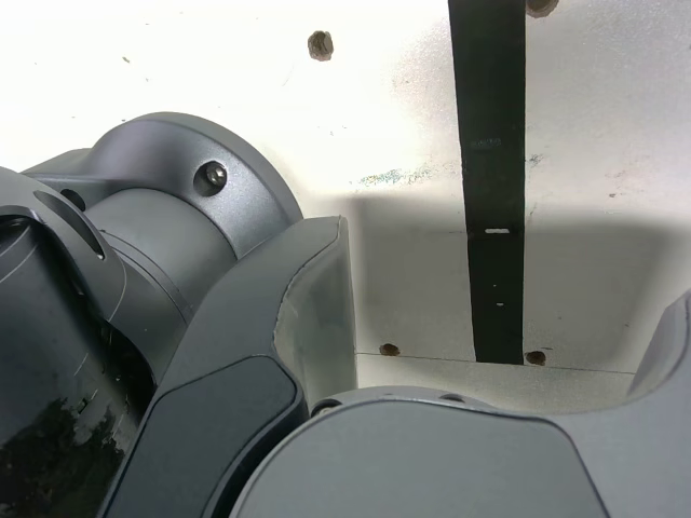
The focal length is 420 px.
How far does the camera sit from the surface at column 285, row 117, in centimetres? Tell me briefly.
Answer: The distance between the lens and the surface at column 285, row 117 is 15.1 cm.
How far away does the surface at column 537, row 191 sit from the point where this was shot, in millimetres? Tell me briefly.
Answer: The z-distance from the camera to the surface at column 537, row 191 is 140 mm.
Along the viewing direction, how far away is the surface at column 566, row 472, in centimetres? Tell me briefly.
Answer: The estimated depth of the surface at column 566, row 472 from the camera is 5.0 cm.
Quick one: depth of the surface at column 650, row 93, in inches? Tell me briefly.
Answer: The depth of the surface at column 650, row 93 is 4.6 in.
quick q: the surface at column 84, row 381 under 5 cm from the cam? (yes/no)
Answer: No
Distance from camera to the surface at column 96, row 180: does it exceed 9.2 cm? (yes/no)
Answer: Yes
